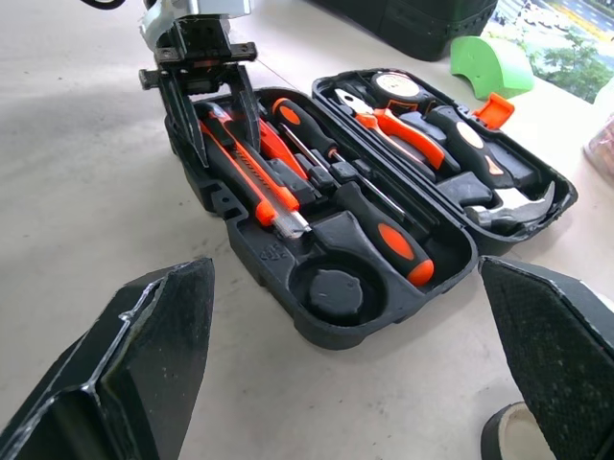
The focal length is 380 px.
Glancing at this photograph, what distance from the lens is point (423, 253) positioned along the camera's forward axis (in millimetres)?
242

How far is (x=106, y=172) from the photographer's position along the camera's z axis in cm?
28.1

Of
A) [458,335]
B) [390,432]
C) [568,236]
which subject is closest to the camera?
[390,432]

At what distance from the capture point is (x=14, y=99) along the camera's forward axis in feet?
1.067

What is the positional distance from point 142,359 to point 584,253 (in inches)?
13.16

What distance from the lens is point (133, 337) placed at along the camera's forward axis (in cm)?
6.1

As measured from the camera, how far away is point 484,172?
301mm

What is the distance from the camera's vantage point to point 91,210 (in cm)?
25.5

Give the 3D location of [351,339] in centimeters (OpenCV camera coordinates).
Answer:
(2.5, 5.8, 20.3)

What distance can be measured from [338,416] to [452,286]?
3.97 inches

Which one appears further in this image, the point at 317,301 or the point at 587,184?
the point at 587,184

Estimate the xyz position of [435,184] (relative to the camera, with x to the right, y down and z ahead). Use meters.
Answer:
(0.101, -0.037, 0.293)

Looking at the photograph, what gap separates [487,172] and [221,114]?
0.713 ft

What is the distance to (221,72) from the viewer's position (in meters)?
0.282

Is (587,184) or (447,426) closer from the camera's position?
(447,426)

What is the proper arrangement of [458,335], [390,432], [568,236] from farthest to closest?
[568,236], [458,335], [390,432]

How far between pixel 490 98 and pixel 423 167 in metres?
0.135

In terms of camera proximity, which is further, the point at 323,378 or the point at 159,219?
the point at 159,219

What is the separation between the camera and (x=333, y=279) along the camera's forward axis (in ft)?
0.749

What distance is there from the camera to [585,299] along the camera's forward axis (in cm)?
6.8

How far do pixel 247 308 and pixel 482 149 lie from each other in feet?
0.770

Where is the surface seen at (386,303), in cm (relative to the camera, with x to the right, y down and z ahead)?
(4.7, 4.1, 21.6)

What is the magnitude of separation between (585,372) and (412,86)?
0.357 metres
